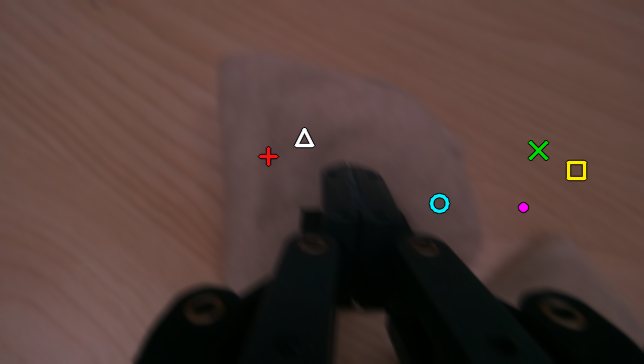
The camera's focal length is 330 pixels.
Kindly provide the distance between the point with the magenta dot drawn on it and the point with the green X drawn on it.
2.9 centimeters
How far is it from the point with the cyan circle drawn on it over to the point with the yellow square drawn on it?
7.6 centimeters
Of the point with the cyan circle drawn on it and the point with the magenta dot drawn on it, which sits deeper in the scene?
the point with the magenta dot drawn on it
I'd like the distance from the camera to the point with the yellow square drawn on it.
13.5 centimeters
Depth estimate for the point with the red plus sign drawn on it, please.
10.2 centimeters
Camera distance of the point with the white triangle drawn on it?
10.6 centimeters
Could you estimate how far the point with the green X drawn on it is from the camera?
13.8 centimeters
